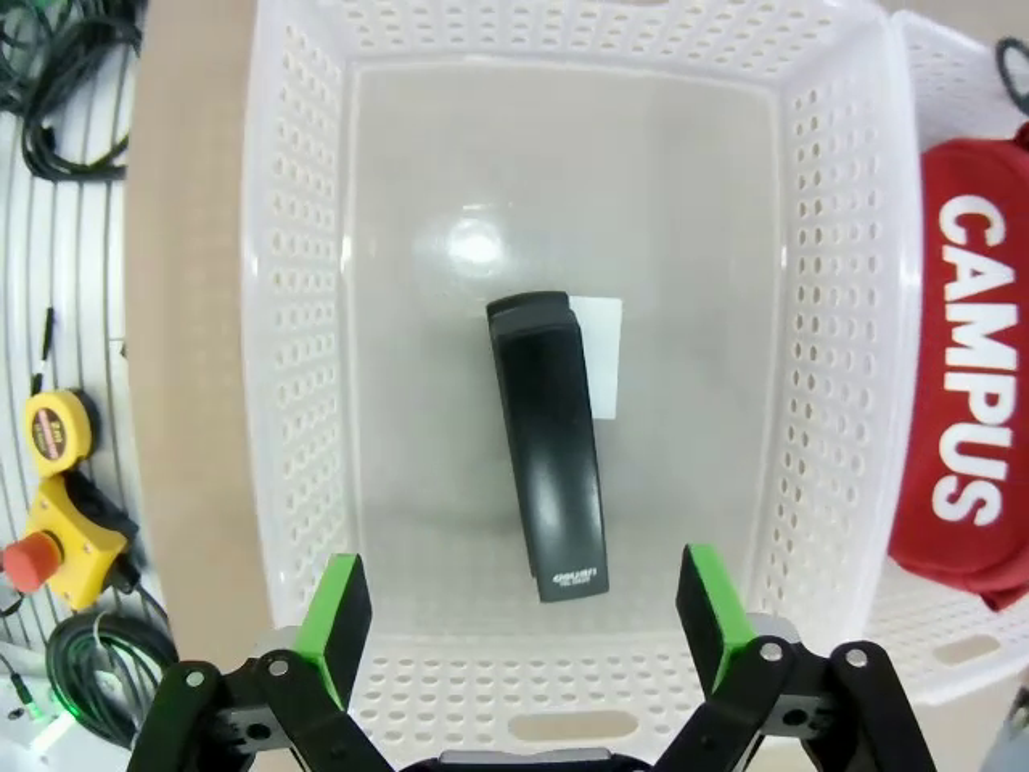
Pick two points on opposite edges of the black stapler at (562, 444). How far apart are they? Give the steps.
Real size ≈ 2.9 cm
Edge pixels: (509, 453), (593, 439)
Size in pixels = √((593 − 509)² + (453 − 439)²) = 85 px
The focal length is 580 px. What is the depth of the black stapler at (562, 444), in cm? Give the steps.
Depth = focal length × real size / size in pixels = 580 × 2.9 / 85 = 19.8 cm
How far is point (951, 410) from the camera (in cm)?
21.8
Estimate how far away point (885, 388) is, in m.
0.178
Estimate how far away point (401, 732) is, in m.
0.204
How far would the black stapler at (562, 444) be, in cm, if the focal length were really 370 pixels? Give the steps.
Depth = focal length × real size / size in pixels = 370 × 2.9 / 85 = 12.6 cm
